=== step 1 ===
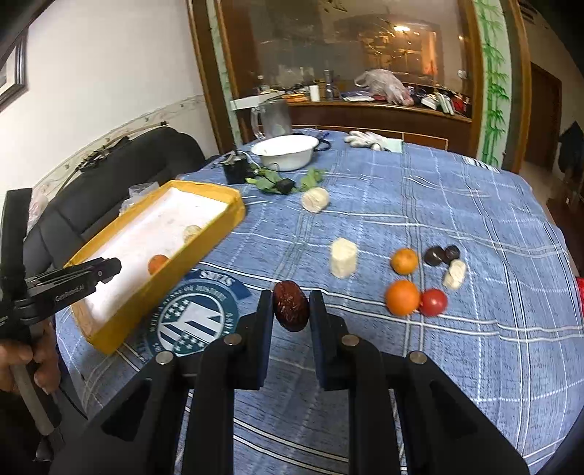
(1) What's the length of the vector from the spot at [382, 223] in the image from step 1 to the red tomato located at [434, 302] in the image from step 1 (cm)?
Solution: roughly 15.1 cm
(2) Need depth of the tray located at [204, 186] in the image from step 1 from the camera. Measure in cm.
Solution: roughly 39.9 cm
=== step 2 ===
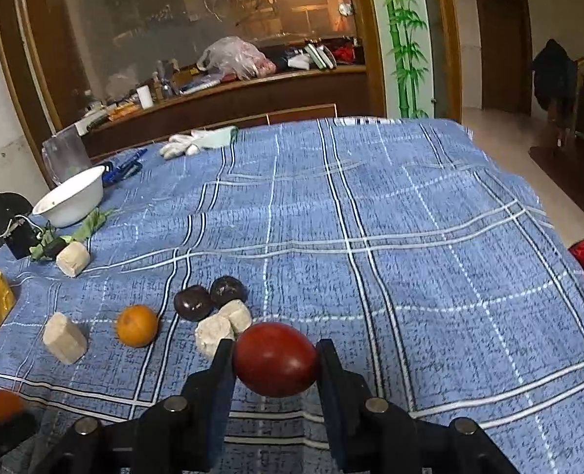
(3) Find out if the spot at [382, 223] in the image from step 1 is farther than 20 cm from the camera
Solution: yes
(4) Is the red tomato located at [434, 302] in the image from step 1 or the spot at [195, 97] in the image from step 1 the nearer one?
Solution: the red tomato located at [434, 302] in the image from step 1
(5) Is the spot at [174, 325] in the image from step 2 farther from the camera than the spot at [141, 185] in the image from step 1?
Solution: no
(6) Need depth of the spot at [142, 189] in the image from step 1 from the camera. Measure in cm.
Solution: roughly 78.2 cm
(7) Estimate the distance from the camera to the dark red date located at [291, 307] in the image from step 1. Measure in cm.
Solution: roughly 11.0 cm
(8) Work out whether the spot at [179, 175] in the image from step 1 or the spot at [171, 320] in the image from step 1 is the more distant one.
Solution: the spot at [179, 175] in the image from step 1
